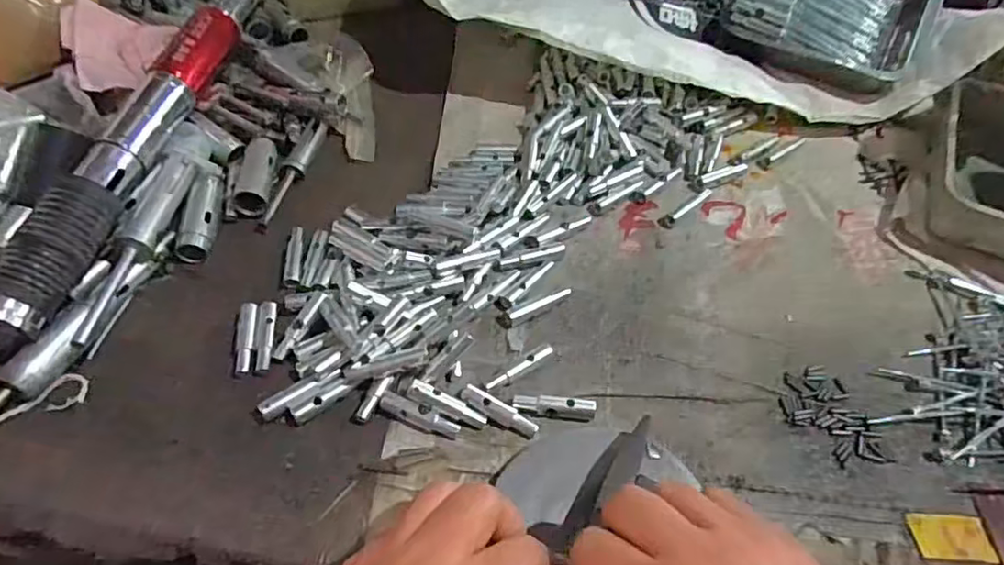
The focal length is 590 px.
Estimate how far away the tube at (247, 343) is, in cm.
38.0
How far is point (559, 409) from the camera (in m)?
0.36
